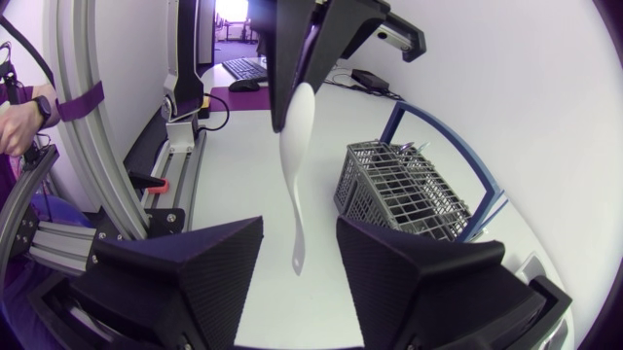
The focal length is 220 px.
The real-world distance between the table at (243,185) and the basket at (404,190) is approximately 28.8 cm.
Between the basket at (404,190) and the spoon at (296,155), the one closer to the camera is the spoon.
As for the spot at pixel (224,30) and the table at (243,185), the farther away is the spot at pixel (224,30).
